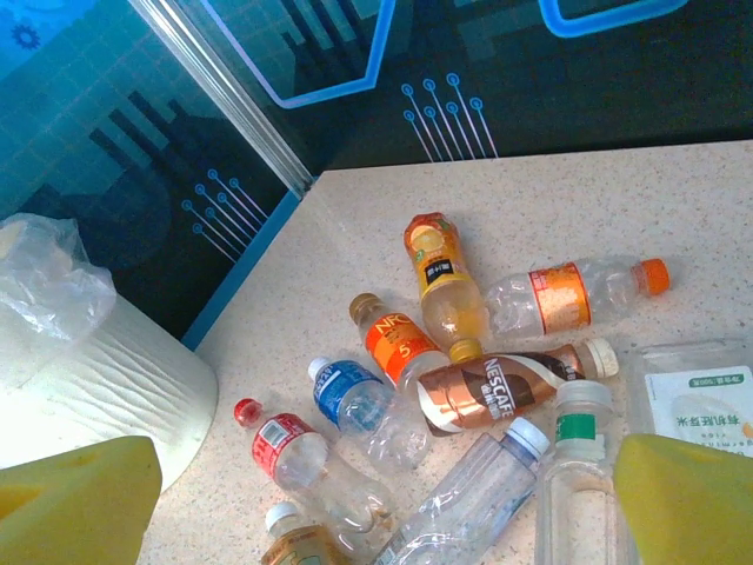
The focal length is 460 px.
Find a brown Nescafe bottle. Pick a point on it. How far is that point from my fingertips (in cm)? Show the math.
Where the fingertips would meet: at (385, 458), depth ≈ 9.3 cm
Brown Nescafe bottle: at (479, 391), depth ≈ 37.5 cm
Ahead = object depth - fingertip depth = 37.5 - 9.3 = 28.2 cm
Right of the fingertips ≈ 8.1 cm
Down from the fingertips ≈ 5.0 cm
Distance = √(ahead² + right² + down²) = √(28.2² + 8.1² + 5.0²) = 29.8 cm
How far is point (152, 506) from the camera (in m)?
0.092
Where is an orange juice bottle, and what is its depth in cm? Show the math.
Position in the image: (455, 317)
Edges: (420, 295), (471, 278)
Apparent span = √((471 - 420)² + (295 - 278)²) = 54 px
Actual span ≈ 5.5 cm
Depth = focal length · actual span / apparent span = 460 · 5.5 / 54 = 46.9 cm
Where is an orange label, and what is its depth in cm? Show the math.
Position in the image: (558, 287)
Edges: (553, 267), (569, 329)
Apparent span = √((569 - 553)² + (329 - 267)²) = 64 px
Actual span ≈ 5.6 cm
Depth = focal length · actual span / apparent span = 460 · 5.6 / 64 = 40.2 cm
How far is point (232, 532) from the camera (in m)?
0.481
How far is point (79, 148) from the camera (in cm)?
65.5
